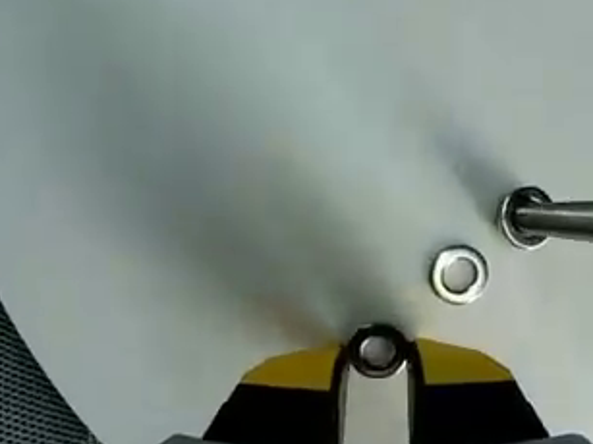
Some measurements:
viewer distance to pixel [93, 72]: 13.3 centimeters
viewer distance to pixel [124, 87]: 13.2 centimeters
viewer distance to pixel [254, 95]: 12.7 centimeters
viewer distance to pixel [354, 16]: 12.2 centimeters
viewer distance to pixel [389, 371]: 12.1 centimeters
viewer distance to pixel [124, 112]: 13.2 centimeters
